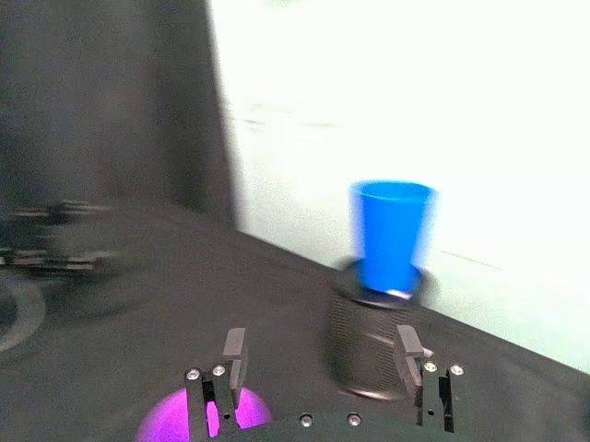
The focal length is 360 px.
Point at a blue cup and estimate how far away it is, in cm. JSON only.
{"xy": [390, 207], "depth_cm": 26.0}
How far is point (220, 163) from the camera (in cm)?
102.2
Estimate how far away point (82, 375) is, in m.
0.34
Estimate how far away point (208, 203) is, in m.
1.03
